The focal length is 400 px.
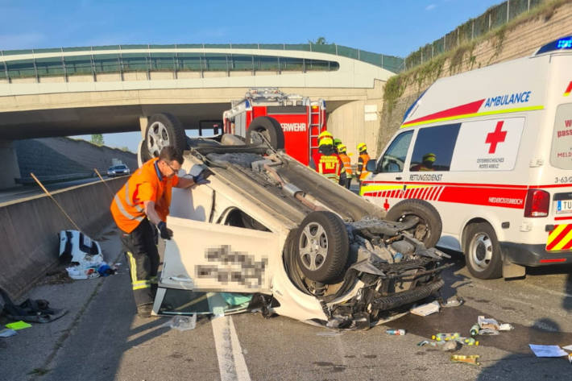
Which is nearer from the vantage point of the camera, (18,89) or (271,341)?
(271,341)

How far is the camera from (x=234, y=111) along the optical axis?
12570 millimetres

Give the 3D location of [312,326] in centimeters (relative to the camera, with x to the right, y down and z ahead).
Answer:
(25, 127, 378)

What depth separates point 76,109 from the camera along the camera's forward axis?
2916 centimetres

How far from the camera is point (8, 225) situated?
5117 millimetres

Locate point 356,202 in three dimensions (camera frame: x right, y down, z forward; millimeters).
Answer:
(899, 154, 5152)

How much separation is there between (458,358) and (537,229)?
6.81ft

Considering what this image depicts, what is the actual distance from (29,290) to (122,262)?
1629mm

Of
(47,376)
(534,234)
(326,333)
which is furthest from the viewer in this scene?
(534,234)

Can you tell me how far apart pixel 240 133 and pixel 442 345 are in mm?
9421

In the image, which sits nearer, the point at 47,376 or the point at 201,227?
the point at 47,376

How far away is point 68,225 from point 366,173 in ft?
18.4

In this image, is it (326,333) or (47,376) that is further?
(326,333)

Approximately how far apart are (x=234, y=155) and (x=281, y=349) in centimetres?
295

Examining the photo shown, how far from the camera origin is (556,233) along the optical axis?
434 cm

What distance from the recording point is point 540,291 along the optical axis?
183 inches

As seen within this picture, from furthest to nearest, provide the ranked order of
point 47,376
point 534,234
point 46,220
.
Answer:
point 46,220 → point 534,234 → point 47,376

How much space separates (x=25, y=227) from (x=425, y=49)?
2375cm

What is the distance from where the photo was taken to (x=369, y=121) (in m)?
29.1

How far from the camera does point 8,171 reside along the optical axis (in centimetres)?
3772

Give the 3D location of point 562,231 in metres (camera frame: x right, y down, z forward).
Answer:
(2.97, 0.44, 4.34)

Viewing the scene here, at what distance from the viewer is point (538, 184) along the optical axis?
4.29 metres

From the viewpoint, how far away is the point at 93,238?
331 inches
